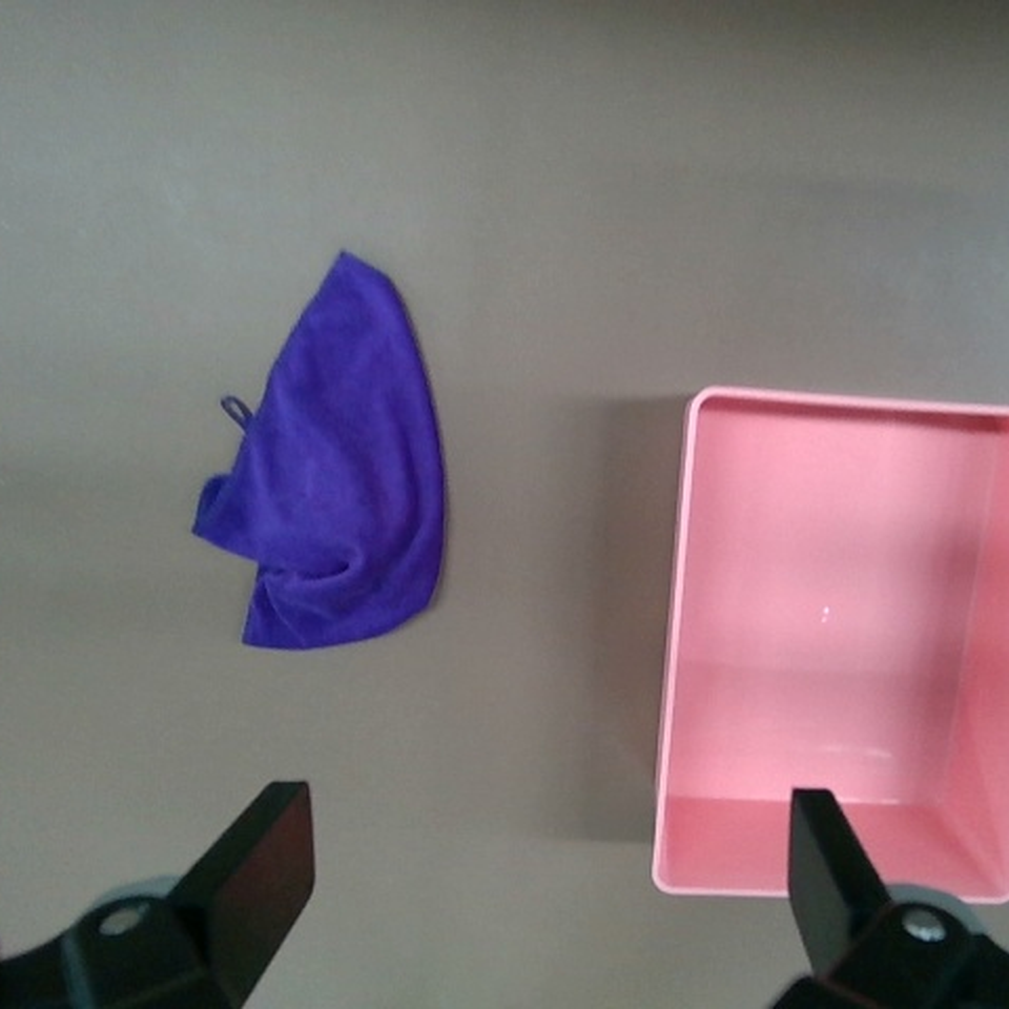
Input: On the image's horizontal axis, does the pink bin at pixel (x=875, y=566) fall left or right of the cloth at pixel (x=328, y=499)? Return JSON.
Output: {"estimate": "right"}
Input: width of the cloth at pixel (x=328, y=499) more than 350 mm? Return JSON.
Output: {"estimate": false}
